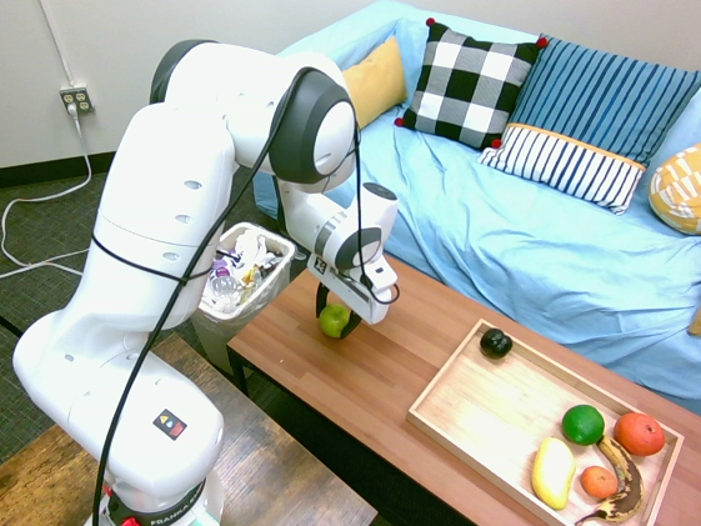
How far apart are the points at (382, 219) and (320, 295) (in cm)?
28.0
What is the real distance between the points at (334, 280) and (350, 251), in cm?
21.2
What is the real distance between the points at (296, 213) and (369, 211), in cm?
12.4
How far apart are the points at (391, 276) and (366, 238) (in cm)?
15.5
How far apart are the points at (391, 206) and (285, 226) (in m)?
0.189
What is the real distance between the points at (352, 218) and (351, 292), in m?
0.207
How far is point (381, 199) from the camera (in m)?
0.857
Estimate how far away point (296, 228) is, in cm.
86.0
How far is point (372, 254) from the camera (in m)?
0.863
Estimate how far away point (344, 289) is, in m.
1.010
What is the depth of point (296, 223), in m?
0.856
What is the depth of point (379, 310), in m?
0.957
